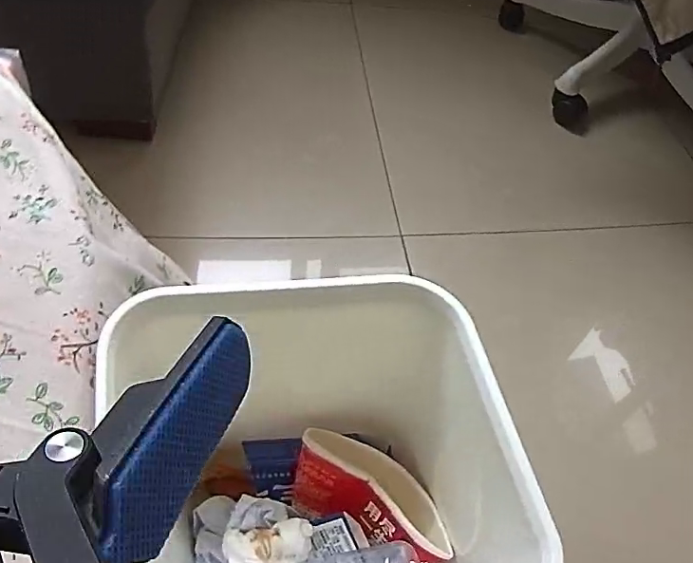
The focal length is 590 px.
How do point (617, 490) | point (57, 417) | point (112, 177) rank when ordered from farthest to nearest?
point (112, 177) > point (617, 490) > point (57, 417)

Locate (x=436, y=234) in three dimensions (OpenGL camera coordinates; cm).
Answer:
(11.6, 6.0, -75.2)

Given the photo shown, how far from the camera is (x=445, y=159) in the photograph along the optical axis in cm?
84.0

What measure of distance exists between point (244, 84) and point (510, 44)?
1.808 ft

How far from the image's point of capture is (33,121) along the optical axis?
42.7cm

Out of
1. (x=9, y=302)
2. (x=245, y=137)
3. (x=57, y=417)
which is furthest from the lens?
(x=245, y=137)

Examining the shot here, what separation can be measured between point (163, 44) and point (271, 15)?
0.341 metres

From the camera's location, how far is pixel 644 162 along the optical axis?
35.27 inches

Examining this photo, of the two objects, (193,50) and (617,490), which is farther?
(193,50)

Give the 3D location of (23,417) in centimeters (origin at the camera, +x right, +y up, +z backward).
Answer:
(-18.1, -8.2, -28.3)

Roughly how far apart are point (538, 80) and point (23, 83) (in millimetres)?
879

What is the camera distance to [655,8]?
2.091ft

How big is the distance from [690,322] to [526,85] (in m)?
0.526

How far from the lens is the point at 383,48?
99.1 centimetres

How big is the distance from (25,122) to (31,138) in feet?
0.059

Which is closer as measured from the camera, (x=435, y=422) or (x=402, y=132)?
(x=435, y=422)

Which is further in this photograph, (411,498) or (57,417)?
(411,498)

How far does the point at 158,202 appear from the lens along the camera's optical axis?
0.724 metres

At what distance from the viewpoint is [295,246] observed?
0.716m

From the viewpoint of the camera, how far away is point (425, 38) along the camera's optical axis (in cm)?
103.2

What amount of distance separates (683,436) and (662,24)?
54.8 centimetres

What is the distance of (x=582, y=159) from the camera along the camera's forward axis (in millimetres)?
881

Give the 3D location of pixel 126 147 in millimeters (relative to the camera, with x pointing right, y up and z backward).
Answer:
(-314, 169, -767)
